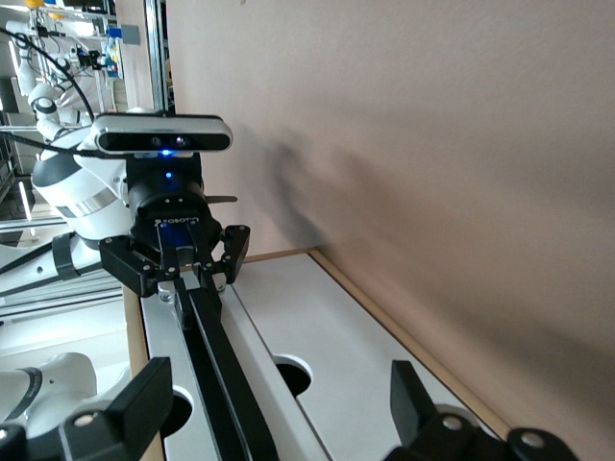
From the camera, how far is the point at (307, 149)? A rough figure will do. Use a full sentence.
Seen from the camera, the point at (307, 149) lies at a depth of 421 mm.
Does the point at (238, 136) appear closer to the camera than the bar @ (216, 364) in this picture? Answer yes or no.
No
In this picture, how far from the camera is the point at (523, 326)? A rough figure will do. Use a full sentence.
The distance from the camera to the point at (523, 326) is 211 mm.
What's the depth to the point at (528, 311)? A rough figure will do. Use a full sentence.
The point at (528, 311) is at a depth of 207 mm.
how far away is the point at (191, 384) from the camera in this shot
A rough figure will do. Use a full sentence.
The point at (191, 384) has a depth from the camera of 238 mm.
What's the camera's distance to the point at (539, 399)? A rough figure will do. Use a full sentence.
In camera coordinates, the point at (539, 399) has a depth of 208 mm.
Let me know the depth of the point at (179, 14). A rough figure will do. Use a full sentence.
The point at (179, 14) has a depth from the camera of 947 mm.
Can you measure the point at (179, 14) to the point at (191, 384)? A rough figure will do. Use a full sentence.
The distance from the point at (179, 14) to the point at (191, 384) is 1001 mm.
